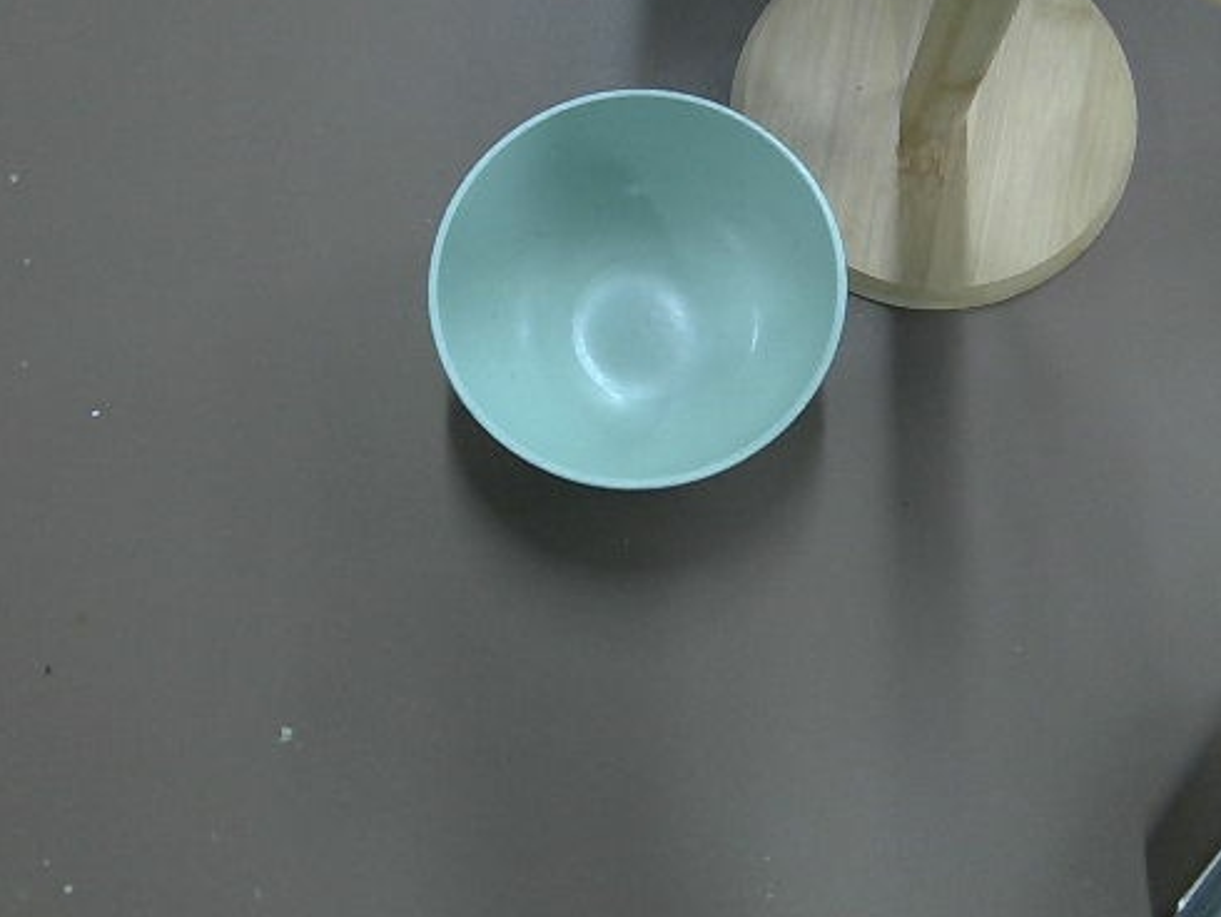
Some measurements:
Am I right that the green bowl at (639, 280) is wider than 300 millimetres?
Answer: no
